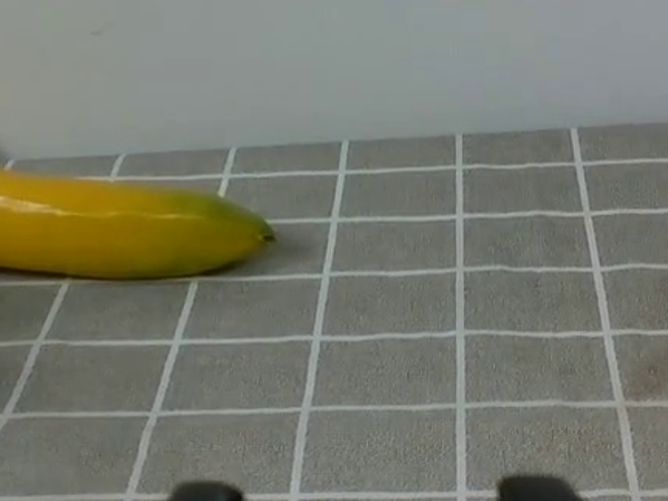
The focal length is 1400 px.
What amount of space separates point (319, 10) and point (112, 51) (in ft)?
0.27

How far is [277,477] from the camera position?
1.202 ft

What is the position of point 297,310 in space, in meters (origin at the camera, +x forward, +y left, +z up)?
(0.437, 0.011, -0.019)

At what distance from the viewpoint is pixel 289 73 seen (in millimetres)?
538

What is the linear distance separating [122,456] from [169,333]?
0.06 metres

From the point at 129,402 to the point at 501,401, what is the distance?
10.5 cm

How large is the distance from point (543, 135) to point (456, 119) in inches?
1.34

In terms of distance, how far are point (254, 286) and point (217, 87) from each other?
119 mm

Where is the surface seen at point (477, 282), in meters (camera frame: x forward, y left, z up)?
(0.447, -0.046, -0.010)

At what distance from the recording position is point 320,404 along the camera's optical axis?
393 mm

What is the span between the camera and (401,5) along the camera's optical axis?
1.713ft

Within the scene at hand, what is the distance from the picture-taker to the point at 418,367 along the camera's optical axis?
0.41 metres

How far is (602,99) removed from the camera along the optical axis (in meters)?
0.54

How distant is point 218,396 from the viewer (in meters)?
0.40

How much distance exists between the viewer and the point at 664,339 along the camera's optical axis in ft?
1.36

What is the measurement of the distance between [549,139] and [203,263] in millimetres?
154

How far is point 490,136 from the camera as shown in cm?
54.1

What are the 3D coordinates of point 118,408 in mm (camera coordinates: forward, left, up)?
(396, 61, -45)
